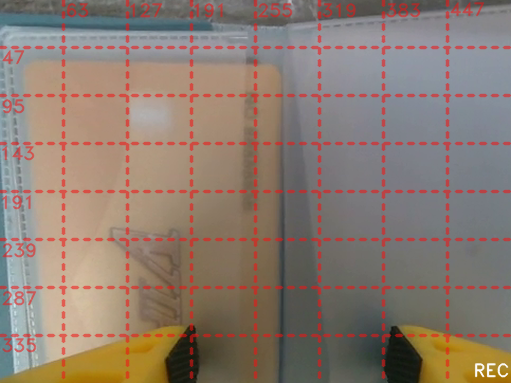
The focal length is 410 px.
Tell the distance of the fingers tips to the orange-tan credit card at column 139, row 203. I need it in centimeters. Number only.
4.7
